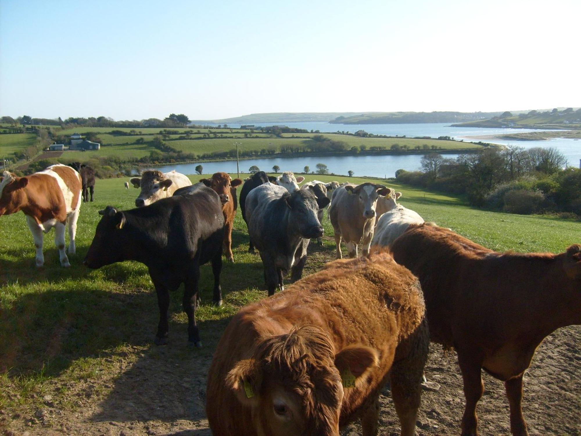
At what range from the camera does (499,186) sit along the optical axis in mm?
53656

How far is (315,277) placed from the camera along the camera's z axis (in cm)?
377

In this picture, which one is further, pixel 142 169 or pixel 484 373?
pixel 142 169

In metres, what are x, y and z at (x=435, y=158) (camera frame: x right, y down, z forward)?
(25.48, -10.45, 71.88)

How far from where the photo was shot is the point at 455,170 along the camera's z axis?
65.6 metres

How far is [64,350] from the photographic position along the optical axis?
5.38 metres

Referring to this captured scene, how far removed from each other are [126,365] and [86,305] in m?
1.51

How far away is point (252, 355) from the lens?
240 centimetres

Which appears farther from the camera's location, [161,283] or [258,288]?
[258,288]

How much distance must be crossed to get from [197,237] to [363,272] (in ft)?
11.3

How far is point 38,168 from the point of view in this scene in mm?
35781

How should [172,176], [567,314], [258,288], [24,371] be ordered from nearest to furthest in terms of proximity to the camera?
1. [567,314]
2. [24,371]
3. [258,288]
4. [172,176]

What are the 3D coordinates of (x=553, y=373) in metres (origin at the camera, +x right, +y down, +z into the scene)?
(3.58, 2.12, 5.57)

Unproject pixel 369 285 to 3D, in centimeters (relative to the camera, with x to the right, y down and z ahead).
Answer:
(71, 61, 369)

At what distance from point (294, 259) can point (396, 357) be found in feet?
14.0

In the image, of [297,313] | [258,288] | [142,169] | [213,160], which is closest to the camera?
[297,313]

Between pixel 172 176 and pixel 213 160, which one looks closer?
pixel 172 176

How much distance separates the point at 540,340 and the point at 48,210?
27.2 ft

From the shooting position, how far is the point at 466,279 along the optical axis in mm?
4402

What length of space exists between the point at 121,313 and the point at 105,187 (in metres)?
36.1

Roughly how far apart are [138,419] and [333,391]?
3024 millimetres

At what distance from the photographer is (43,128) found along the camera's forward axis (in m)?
76.2

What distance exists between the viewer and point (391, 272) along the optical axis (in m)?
4.01
